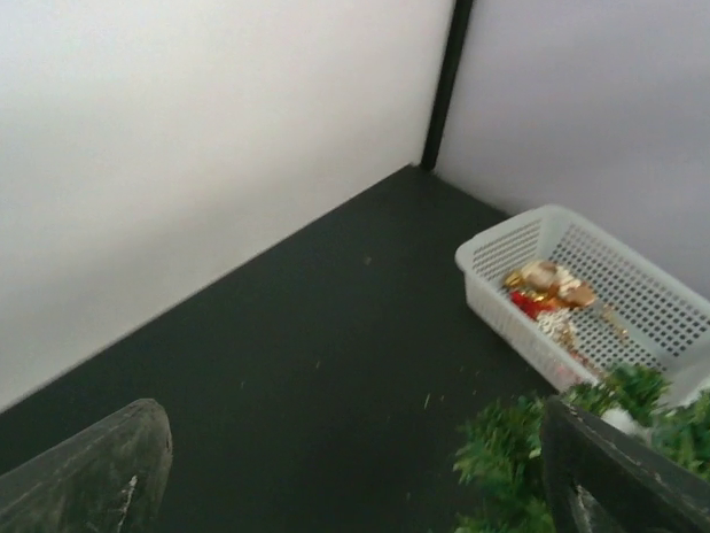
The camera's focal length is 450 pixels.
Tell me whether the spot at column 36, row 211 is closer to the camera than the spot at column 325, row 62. Yep
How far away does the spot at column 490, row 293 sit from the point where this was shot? 62.7cm
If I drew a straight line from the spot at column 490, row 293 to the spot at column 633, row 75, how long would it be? 43.8cm
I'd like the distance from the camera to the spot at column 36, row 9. 38.1cm
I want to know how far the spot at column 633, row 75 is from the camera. 71.4cm
